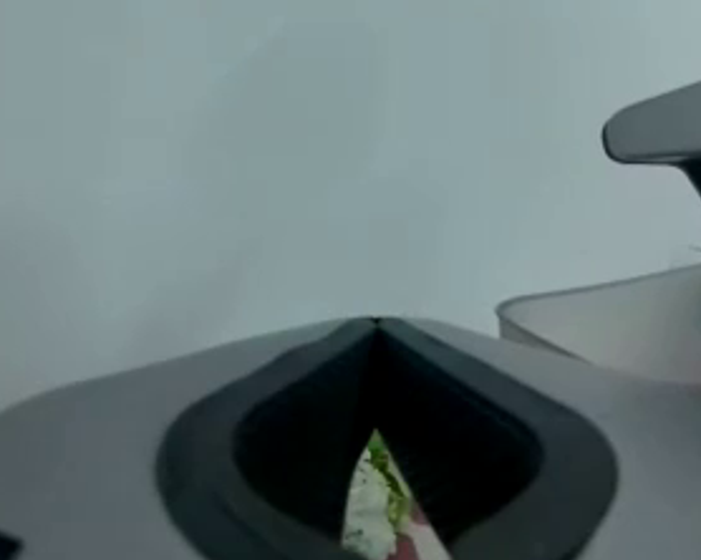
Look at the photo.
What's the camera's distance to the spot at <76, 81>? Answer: Estimated at 37.0 centimeters.
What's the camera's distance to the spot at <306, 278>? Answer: Estimated at 53.1 centimeters.
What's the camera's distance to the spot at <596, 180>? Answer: Estimated at 53.1 centimeters.
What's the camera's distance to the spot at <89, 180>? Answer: Estimated at 44.8 centimeters.
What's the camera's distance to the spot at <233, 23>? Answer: Estimated at 45.8 centimeters.
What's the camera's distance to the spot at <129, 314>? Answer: Estimated at 52.5 centimeters.
